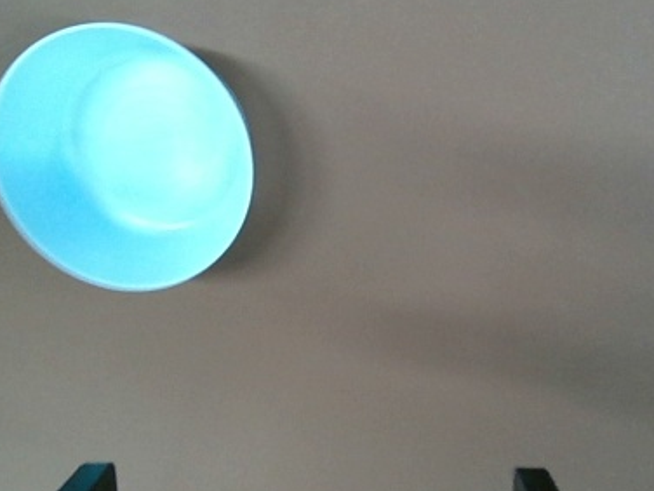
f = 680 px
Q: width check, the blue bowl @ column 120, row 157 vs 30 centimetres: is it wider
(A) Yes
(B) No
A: B
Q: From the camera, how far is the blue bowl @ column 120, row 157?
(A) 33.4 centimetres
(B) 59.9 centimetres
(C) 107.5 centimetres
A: A
